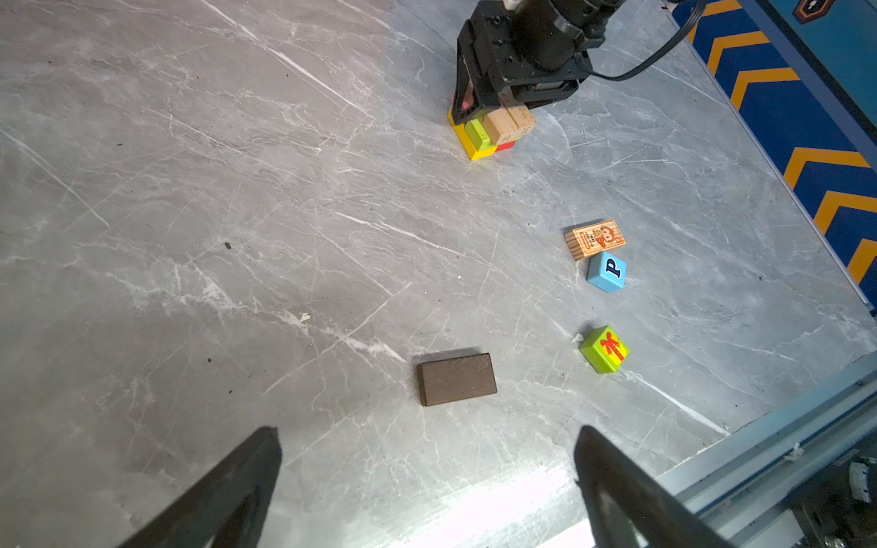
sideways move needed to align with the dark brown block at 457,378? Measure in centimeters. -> 2.5 centimeters right, more or less.
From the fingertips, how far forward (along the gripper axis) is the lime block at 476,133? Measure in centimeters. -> It's 28.0 centimeters.
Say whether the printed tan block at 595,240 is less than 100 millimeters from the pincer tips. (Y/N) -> N
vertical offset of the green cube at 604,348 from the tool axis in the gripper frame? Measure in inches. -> The up/down offset of the green cube at 604,348 from the tool axis, in the gripper's own frame, is 3.8 inches down.
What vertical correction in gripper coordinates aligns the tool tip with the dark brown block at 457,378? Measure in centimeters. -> For the arm to point straight at the dark brown block at 457,378, its up/down shift in gripper coordinates is 9.3 centimeters down.
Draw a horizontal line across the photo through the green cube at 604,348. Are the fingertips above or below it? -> The fingertips appear below the green cube at 604,348 in the photo.
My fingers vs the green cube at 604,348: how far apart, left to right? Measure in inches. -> Approximately 6.3 inches right.
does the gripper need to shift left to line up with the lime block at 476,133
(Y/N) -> N
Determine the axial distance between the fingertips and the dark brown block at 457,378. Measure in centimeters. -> Approx. 11.8 centimeters.
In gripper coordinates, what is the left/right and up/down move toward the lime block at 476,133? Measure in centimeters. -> To line the gripper up with the lime block at 476,133 in its own frame, it should move 5.4 centimeters right and 6.1 centimeters up.
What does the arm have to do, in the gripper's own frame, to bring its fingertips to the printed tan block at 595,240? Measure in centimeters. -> Move 17.9 centimeters right, 3.3 centimeters down and 23.8 centimeters forward.
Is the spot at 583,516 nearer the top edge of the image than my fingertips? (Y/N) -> N.
